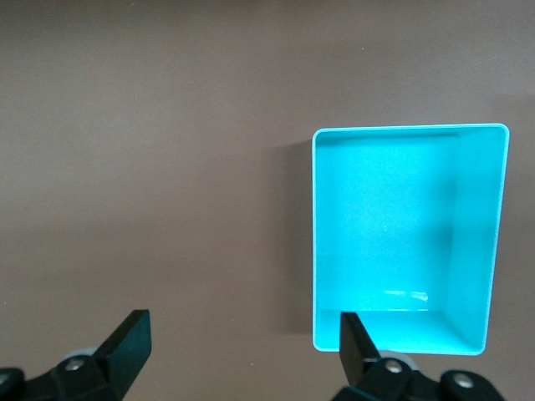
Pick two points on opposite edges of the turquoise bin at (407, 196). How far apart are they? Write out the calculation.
True span ≈ 25.5 cm
Opposite edges: (313, 239), (496, 239)
Apparent span = 496 - 313 = 183 px
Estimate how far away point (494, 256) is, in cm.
41.6
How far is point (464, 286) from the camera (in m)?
0.484
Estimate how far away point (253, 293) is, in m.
0.569
